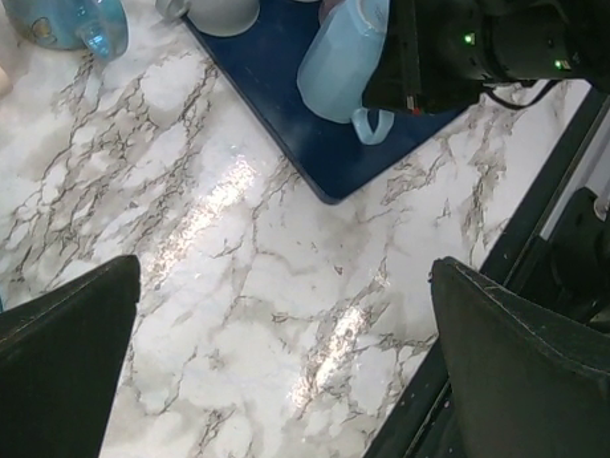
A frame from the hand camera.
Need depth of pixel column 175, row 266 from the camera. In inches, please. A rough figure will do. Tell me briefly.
Pixel column 175, row 266 lies at roughly 17 in from the camera.
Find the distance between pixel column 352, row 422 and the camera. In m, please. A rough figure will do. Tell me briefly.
In camera coordinates, pixel column 352, row 422 has a depth of 0.43 m.
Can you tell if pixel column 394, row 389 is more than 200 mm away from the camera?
yes
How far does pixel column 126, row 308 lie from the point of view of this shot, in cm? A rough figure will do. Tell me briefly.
The distance from the camera to pixel column 126, row 308 is 14 cm.
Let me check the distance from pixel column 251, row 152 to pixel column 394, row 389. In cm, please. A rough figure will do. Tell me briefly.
Taking depth into account, pixel column 251, row 152 and pixel column 394, row 389 are 24 cm apart.
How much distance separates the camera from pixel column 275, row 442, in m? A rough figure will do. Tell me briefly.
The camera sees pixel column 275, row 442 at a depth of 0.41 m.
